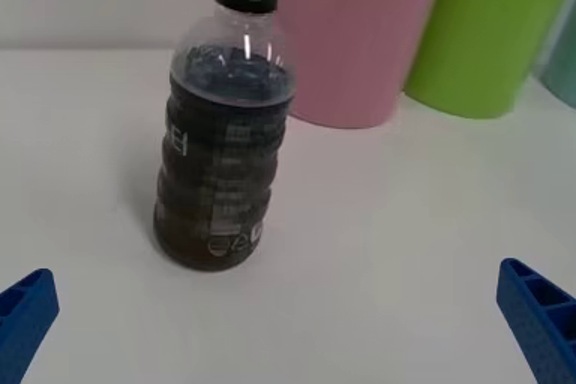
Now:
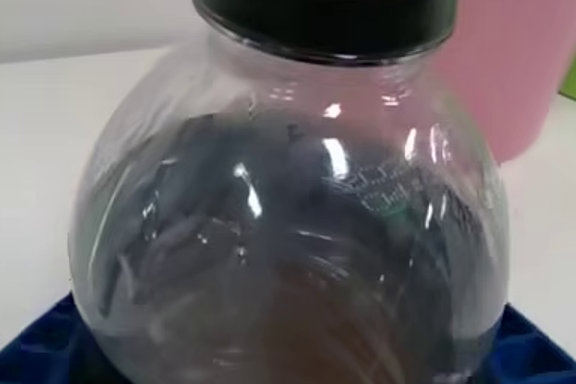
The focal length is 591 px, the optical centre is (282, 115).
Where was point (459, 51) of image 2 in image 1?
[334, 57]
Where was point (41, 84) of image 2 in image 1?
[94, 65]
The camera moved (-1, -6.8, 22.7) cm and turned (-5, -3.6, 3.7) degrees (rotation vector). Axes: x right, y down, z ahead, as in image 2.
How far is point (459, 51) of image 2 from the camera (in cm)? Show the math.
In image 1: (334, 57)
Lens distortion: small
Corrected for the turn = (334, 57) rotated by (5, 3.6, -3.7) degrees = (367, -1)
Parallax in x = 367 − 459 = -92 px
Pixels from centre = 367 − 282 = 85 px
Depth = (focal length × move right − pixels from centre × move ahead) / parallax = (591 × (-1) − 85 × 22.7) / (-92) = (-591 − 1929.5) / (-92) = -2520.5 / (-92) = 27.4 cm
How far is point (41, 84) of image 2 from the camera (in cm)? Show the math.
In image 1: (94, 65)
Lens distortion: small
Corrected for the turn = (94, 65) rotated by (5, 3.6, -3.7) degrees = (128, 25)
Parallax in x = 128 − 41 = 87 px
Pixels from centre = 128 − 282 = -154 px
Depth = (focal length × move right − pixels from centre × move ahead) / parallax = (591 × (-1) − (-154) × 22.7) / 87 = (-591 − (-3495.8)) / 87 = 2904.8 / 87 = 33.4 cm
